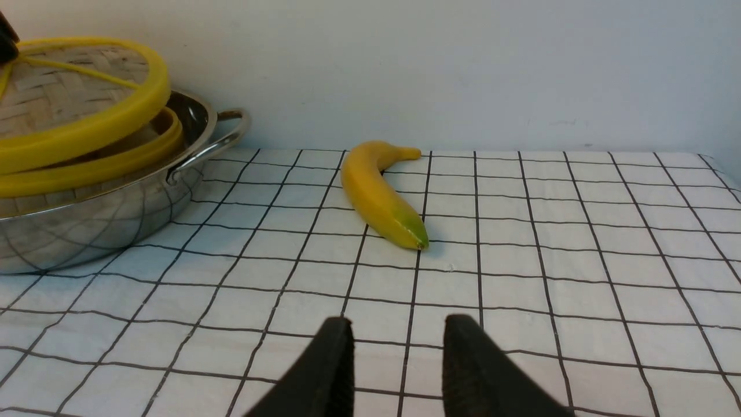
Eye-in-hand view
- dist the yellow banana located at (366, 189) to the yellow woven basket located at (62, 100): 9.8 inches
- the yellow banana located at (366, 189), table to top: 1.4 inches
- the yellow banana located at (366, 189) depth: 18.0 inches
